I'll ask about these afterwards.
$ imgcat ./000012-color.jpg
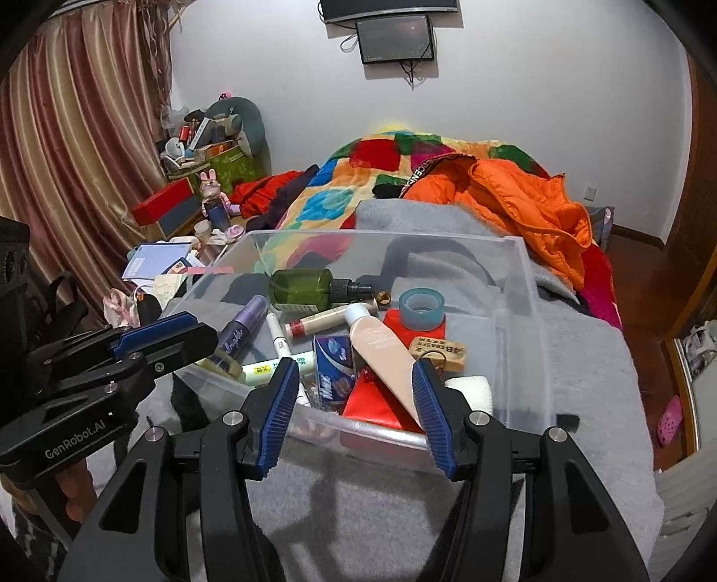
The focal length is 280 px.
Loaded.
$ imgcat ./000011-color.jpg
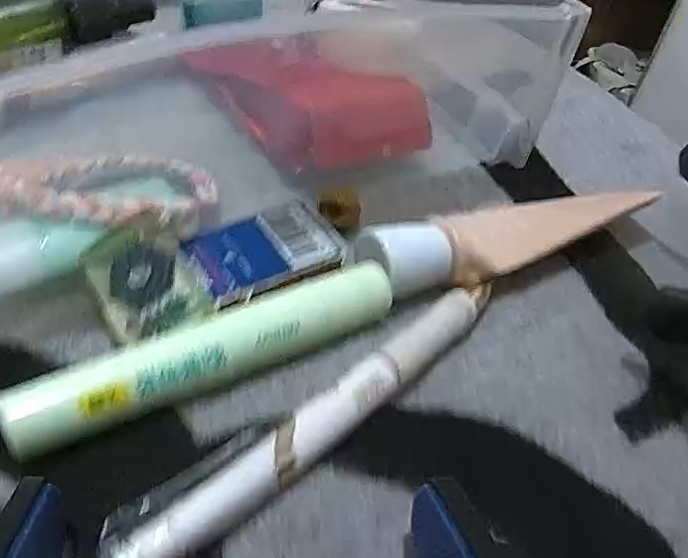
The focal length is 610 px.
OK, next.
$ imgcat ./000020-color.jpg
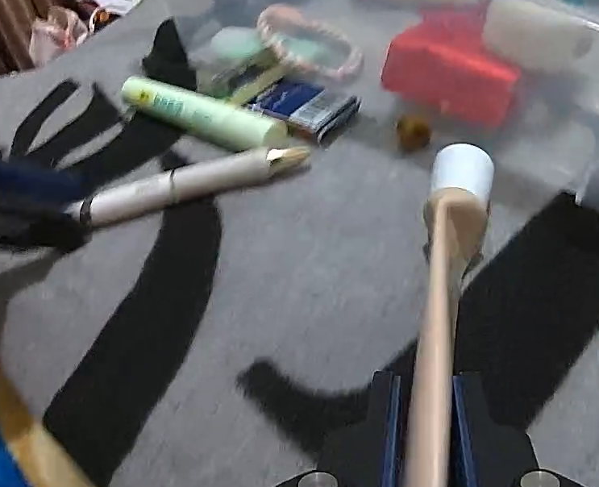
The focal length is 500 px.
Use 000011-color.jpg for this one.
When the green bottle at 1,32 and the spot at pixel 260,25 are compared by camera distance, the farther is the green bottle at 1,32.
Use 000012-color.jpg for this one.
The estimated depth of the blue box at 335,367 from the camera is 0.186m.
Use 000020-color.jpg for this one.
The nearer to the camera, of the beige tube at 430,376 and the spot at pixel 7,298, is the beige tube at 430,376.
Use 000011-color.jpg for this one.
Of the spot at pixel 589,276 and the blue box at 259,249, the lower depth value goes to the blue box at 259,249.
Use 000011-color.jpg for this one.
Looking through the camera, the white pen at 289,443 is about 0.132m away.
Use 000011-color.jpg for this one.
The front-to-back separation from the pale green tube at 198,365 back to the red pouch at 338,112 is 0.037m.
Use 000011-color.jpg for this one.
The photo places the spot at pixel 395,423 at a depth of 0.153m.
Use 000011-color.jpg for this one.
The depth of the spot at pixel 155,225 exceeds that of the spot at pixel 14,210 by 0.030m.
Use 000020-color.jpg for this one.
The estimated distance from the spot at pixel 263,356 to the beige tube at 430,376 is 0.058m.
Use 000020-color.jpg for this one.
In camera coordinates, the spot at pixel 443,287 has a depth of 0.118m.
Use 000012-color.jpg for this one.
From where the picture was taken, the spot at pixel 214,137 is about 1.449m away.
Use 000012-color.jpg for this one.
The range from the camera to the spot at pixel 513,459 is 0.061m.
